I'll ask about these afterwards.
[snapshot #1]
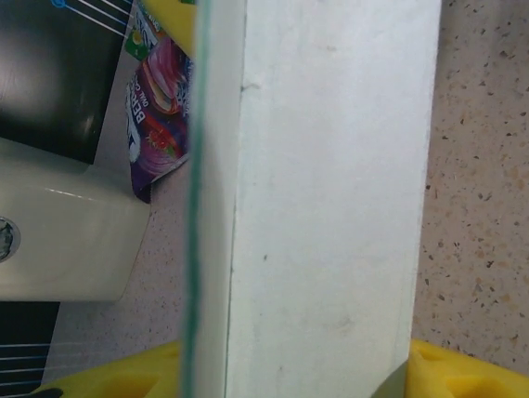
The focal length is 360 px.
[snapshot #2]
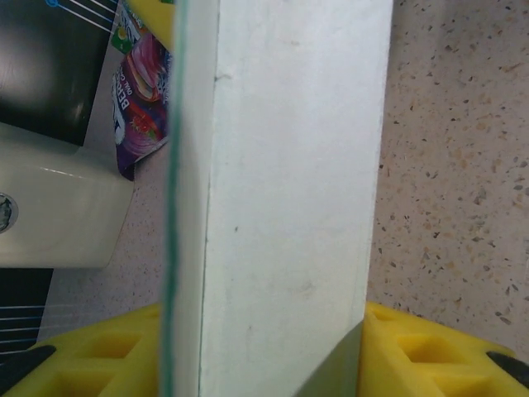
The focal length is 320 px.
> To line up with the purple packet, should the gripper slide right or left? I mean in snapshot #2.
left
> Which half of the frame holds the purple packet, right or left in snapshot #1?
left
